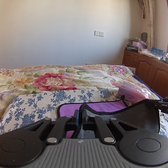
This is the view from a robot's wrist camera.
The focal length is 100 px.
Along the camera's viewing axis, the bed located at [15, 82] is 20 inches out.
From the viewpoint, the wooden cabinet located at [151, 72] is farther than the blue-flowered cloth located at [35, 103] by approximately 32 inches.
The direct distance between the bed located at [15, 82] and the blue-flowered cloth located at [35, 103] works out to 12 inches.
